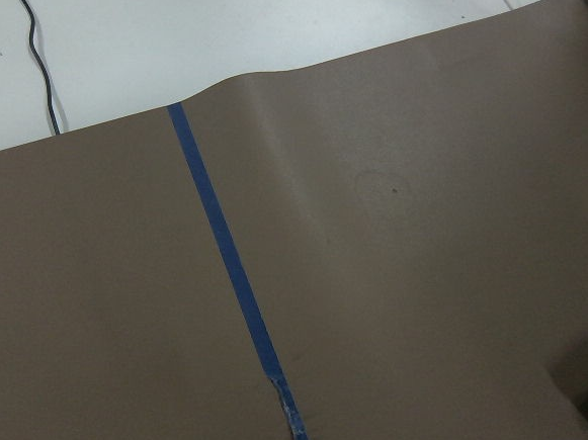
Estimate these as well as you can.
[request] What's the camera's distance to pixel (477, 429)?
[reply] It's roughly 27.0 centimeters from the lens.
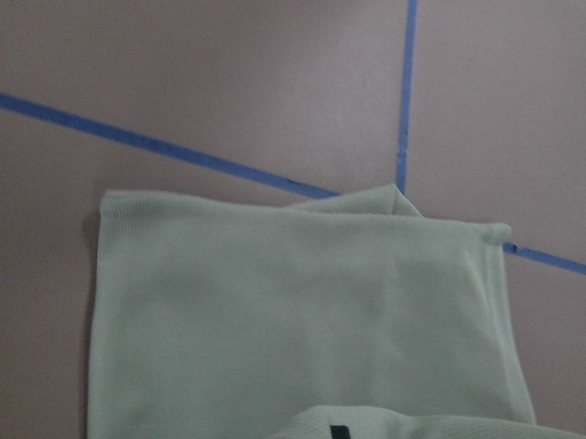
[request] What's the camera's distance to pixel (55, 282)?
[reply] It's roughly 26.6 centimeters from the lens.
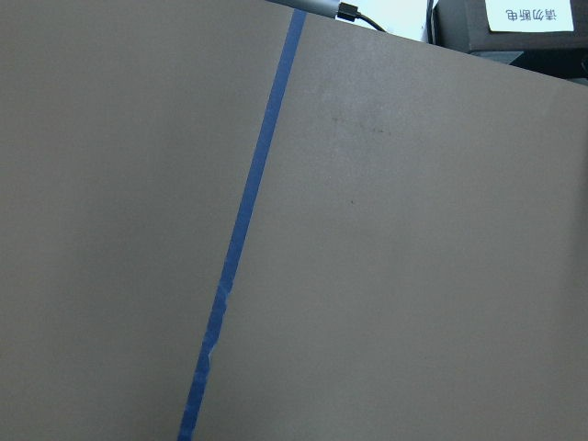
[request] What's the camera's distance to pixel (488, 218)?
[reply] It's roughly 32.7 centimeters from the lens.
